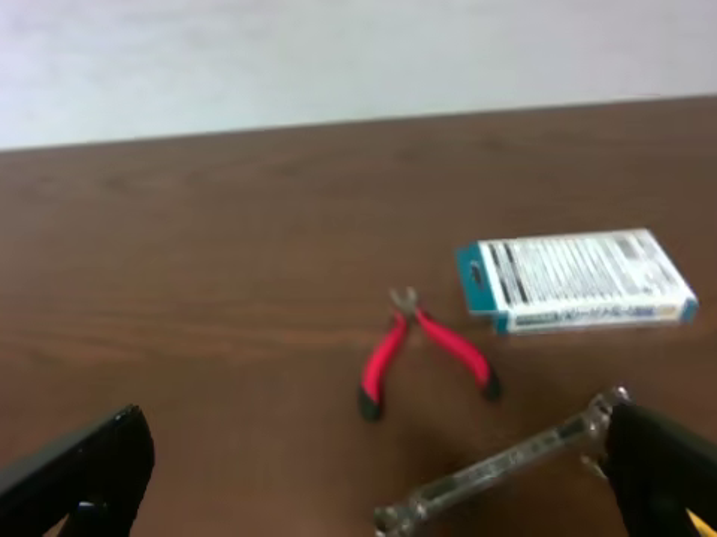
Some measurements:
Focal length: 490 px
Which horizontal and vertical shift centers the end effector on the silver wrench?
Right 0.020 meters and down 0.151 meters.

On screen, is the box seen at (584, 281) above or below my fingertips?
Above.

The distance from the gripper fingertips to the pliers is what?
0.260 meters.

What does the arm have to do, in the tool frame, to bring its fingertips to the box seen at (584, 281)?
Right 0.146 meters, down 0.075 meters and forward 0.226 meters.

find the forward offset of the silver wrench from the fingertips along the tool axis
0.104 meters.

